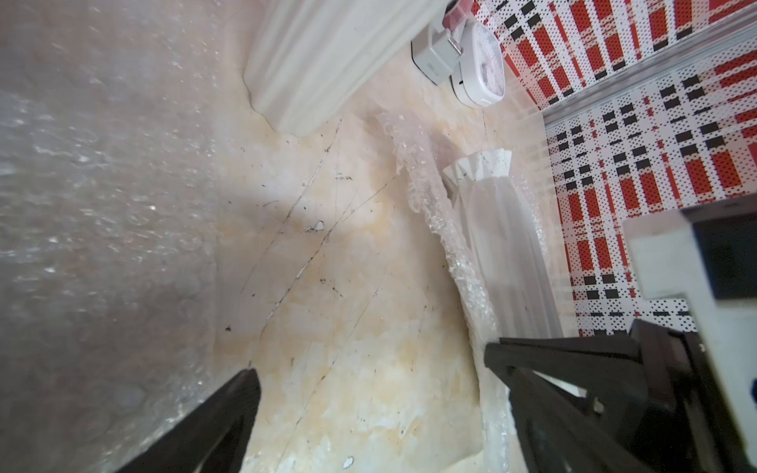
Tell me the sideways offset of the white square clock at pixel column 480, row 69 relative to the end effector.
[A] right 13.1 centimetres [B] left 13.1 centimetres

[A]

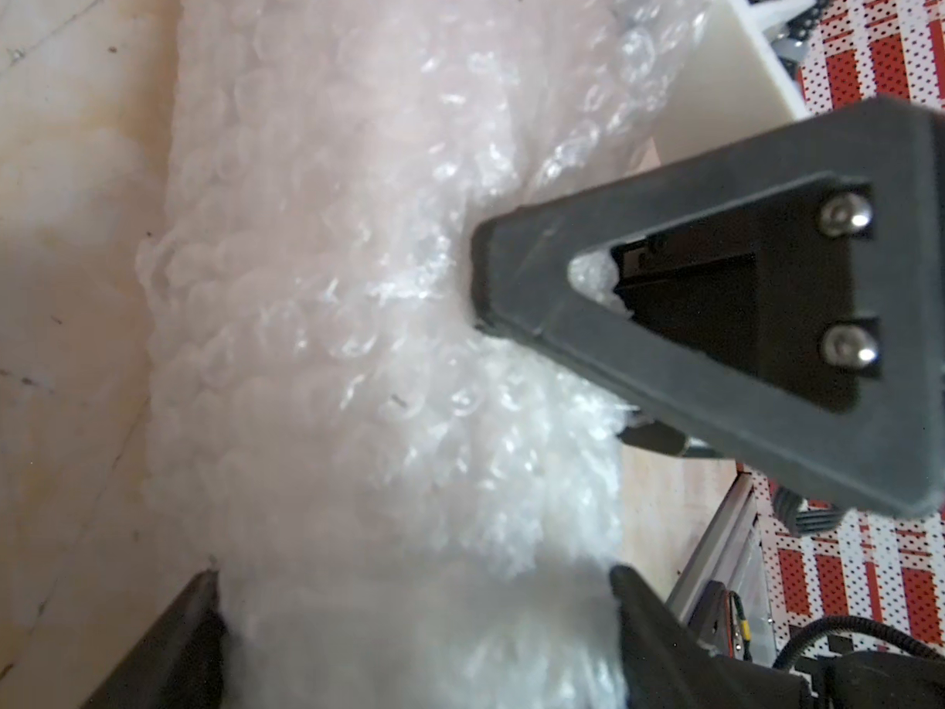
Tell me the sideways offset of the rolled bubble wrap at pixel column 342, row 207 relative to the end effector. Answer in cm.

Left 1.0 centimetres

